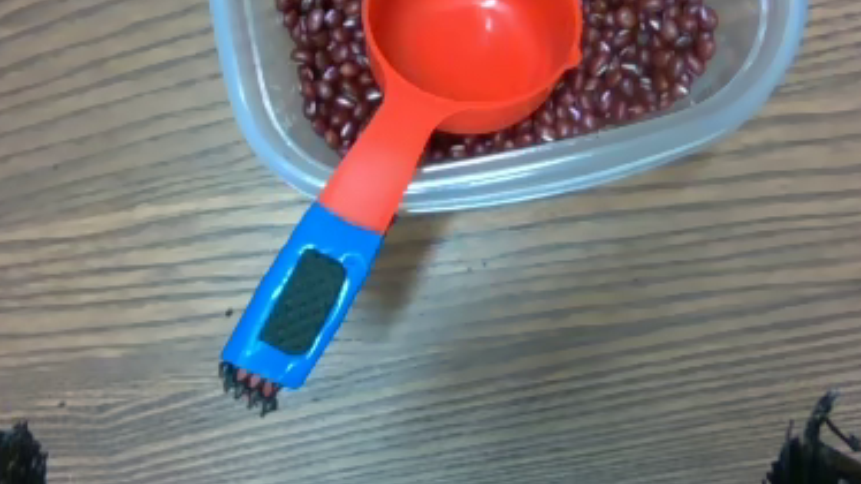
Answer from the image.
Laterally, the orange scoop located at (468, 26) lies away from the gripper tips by 18 millimetres right.
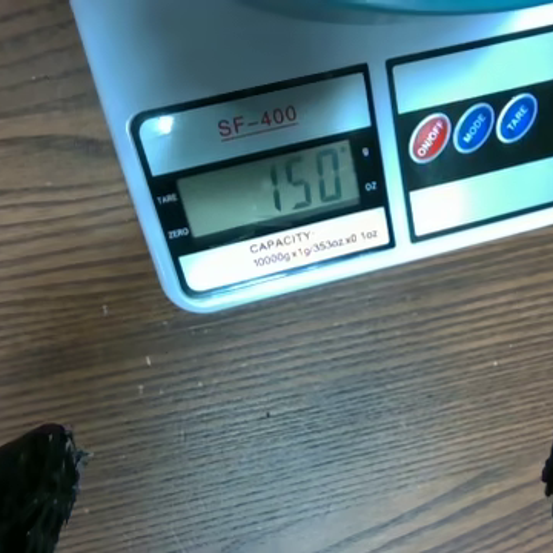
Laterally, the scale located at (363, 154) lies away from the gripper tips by 14 millimetres right.
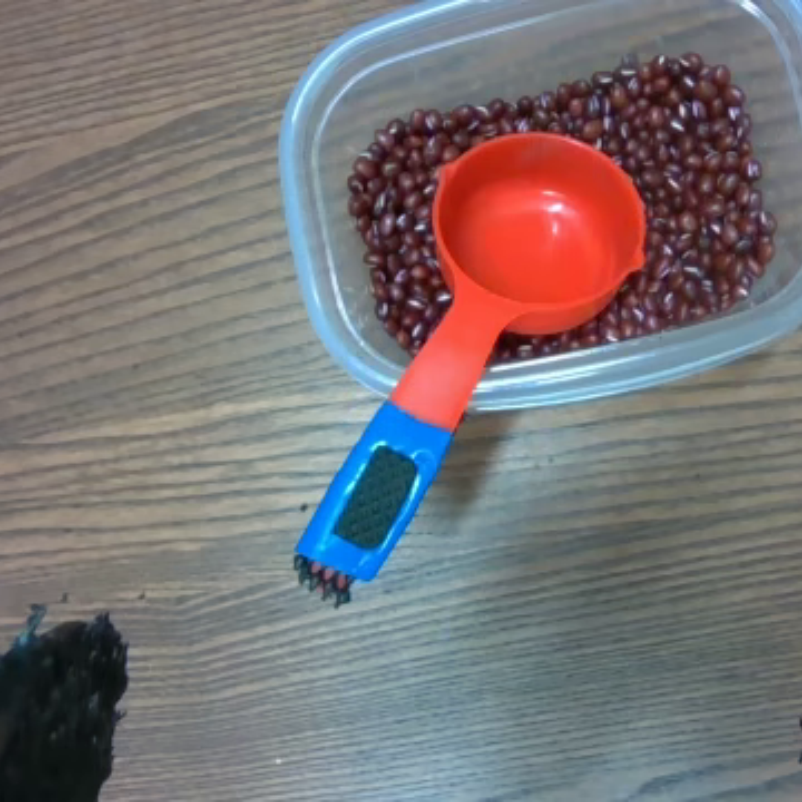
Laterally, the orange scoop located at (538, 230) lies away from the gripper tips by 19 millimetres right.
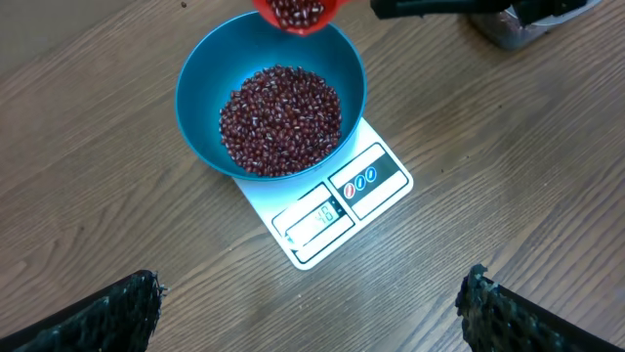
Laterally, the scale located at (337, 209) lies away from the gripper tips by 24 millimetres right.
